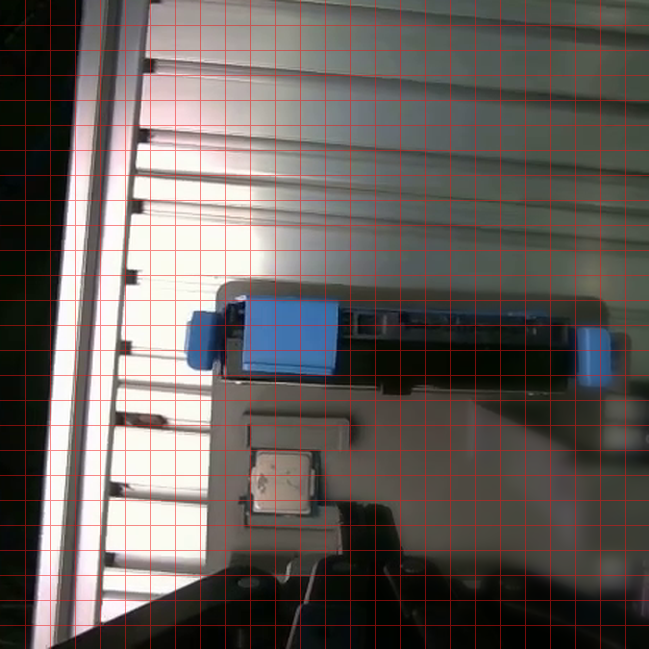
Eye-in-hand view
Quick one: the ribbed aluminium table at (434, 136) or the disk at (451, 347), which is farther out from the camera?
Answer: the ribbed aluminium table
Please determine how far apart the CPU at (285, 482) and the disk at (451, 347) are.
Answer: It comes to 16.9 cm.
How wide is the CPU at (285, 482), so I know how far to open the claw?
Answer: Around 3.7 cm across.
